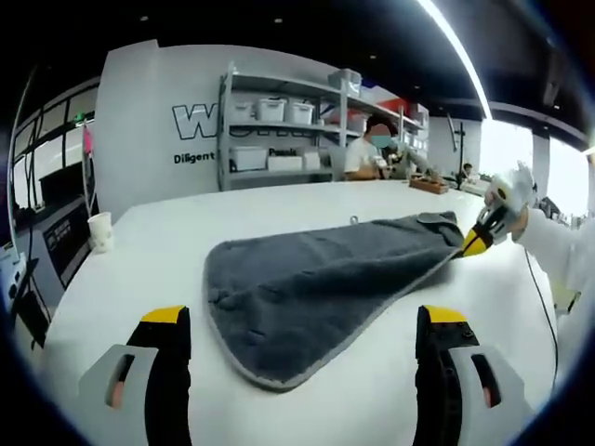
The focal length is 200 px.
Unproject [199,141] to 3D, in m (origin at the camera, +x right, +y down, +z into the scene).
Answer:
(-1.265, -1.013, 2.079)

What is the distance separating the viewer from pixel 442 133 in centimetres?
458.4

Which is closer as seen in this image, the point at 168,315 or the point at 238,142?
the point at 168,315

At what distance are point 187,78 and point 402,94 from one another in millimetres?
4654

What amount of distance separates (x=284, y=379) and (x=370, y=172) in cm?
153.9

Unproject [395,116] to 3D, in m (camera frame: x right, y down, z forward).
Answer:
(1.811, -2.037, 3.071)

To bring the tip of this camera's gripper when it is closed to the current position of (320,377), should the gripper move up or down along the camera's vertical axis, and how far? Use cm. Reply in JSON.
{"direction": "down", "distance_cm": 9.0}

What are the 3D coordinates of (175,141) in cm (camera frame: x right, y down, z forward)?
(-152.9, -98.9, 189.9)

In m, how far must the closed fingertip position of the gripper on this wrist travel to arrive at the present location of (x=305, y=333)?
0.085

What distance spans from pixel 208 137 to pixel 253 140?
2.023 feet

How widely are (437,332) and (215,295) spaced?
0.778 feet

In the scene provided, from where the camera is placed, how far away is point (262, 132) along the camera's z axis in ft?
8.173

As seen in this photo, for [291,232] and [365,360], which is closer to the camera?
[365,360]

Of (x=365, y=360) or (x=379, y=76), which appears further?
(x=379, y=76)

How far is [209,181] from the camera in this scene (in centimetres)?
230.5

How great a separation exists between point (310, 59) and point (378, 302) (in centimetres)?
360.7

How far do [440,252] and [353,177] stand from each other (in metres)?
1.304

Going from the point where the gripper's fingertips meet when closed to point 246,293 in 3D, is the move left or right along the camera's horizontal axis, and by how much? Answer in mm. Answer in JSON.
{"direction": "left", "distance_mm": 64}

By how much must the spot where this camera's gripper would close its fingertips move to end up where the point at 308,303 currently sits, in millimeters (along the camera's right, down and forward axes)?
(11, 45, 98)

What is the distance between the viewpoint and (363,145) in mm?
1520

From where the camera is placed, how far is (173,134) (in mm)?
1853

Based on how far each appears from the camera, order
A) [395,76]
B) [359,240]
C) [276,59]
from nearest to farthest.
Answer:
[359,240] < [276,59] < [395,76]

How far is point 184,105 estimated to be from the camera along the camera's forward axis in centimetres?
179.6

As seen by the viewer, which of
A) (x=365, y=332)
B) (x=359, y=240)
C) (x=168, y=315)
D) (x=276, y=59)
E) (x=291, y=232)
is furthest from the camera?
(x=276, y=59)

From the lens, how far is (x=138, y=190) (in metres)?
1.758

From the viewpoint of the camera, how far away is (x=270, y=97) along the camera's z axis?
2344 millimetres

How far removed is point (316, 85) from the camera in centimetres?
202.0
